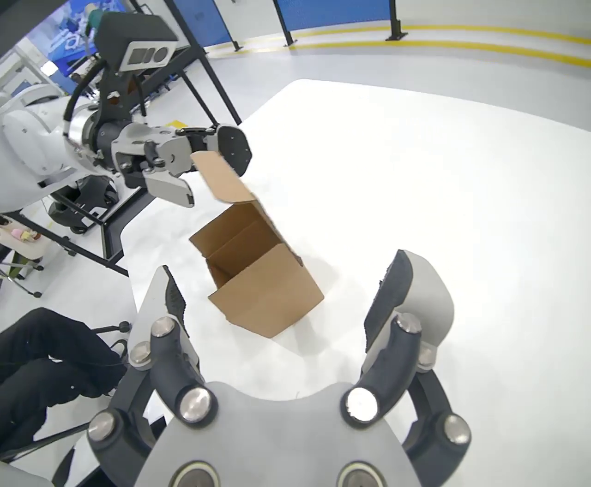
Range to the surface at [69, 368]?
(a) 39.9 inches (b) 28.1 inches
b
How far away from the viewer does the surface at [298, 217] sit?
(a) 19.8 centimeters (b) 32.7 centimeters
b
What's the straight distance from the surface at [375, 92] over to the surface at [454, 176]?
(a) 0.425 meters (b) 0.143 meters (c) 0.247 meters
c
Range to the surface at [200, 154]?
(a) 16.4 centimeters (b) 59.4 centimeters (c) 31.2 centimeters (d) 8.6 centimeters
a
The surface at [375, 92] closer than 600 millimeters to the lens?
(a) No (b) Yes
b
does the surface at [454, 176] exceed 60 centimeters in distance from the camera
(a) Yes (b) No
b
